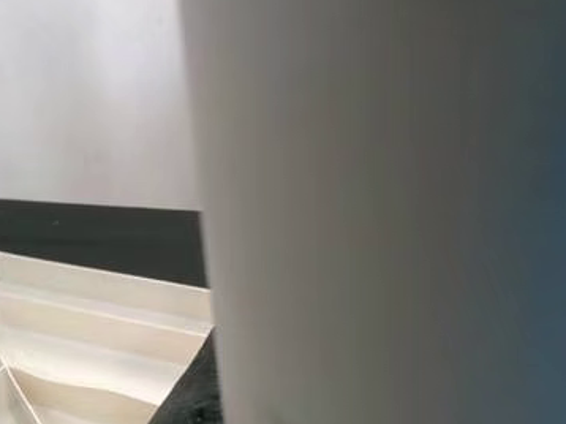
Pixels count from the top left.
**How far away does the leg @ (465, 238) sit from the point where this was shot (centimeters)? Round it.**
5

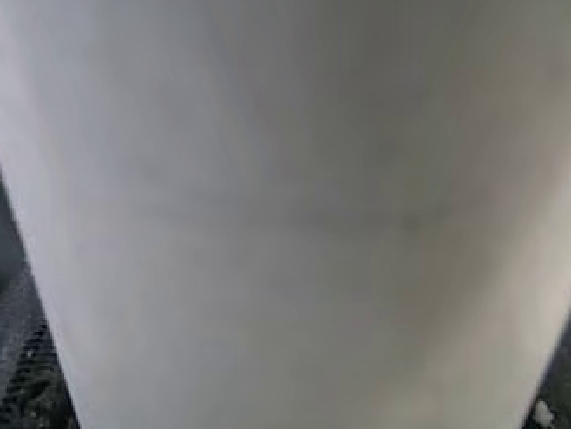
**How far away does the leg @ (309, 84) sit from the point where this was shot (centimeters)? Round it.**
4

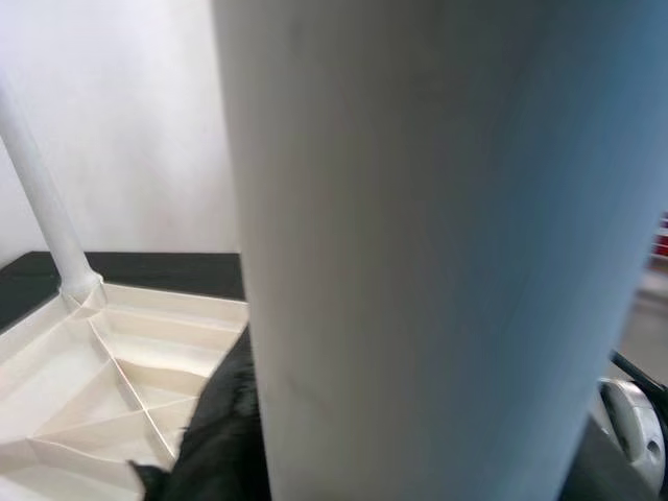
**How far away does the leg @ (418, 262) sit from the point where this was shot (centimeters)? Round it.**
5

